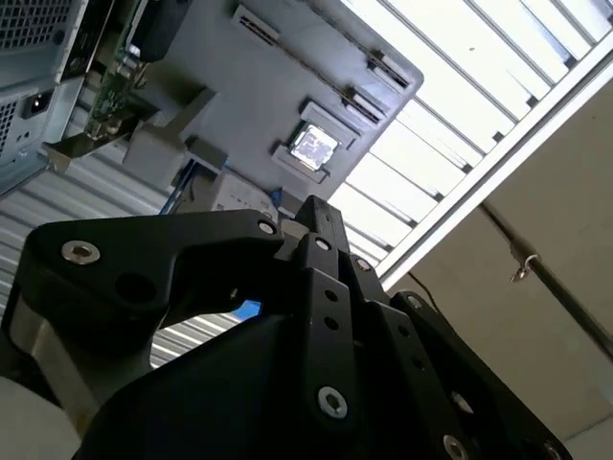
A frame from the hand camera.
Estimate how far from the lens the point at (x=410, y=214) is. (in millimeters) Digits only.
403

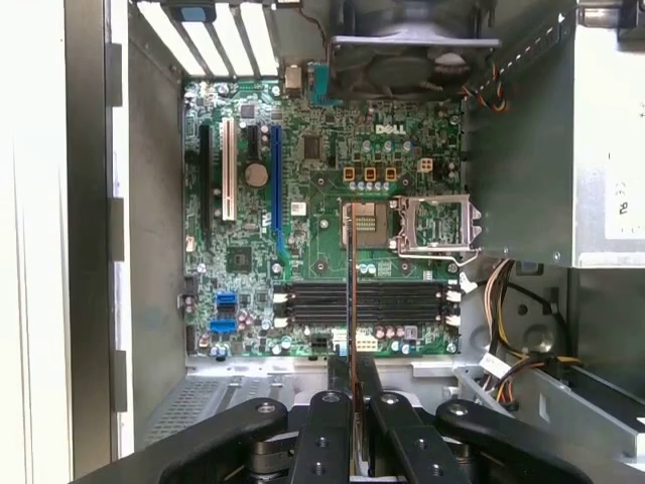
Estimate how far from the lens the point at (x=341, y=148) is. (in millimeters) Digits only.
351

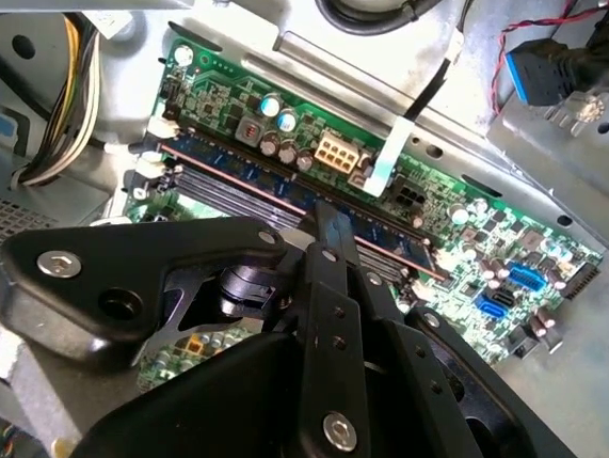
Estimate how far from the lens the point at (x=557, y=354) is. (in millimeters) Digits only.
232

